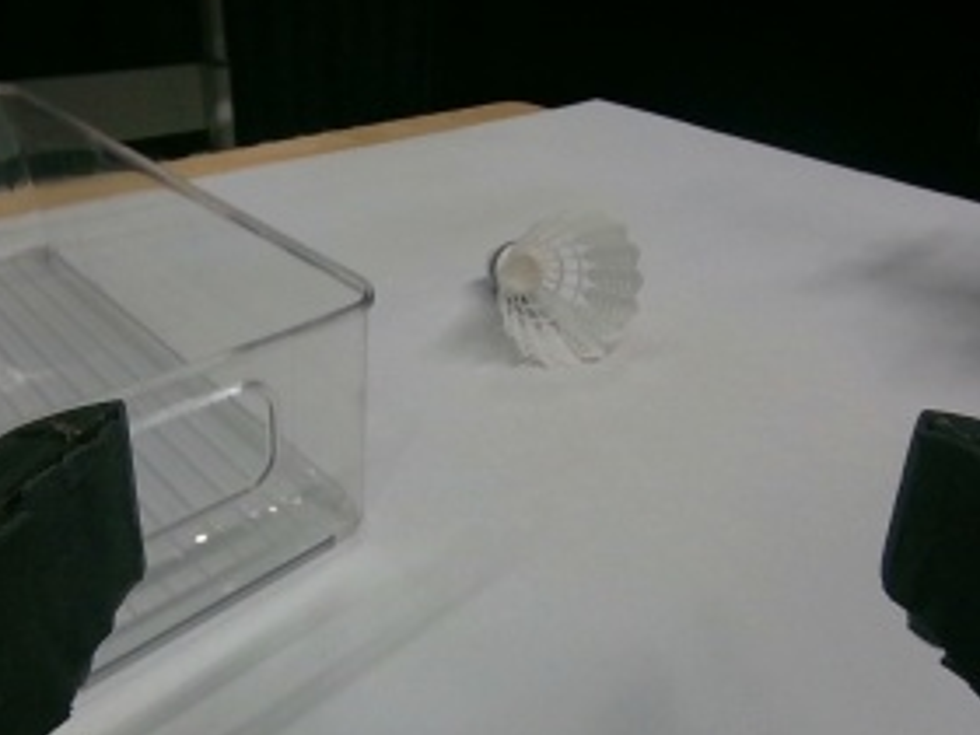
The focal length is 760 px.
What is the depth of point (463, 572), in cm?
21.9
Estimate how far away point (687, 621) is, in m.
0.211
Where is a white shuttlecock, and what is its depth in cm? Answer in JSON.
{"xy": [568, 278], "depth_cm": 32.3}
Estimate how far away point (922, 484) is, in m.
0.080
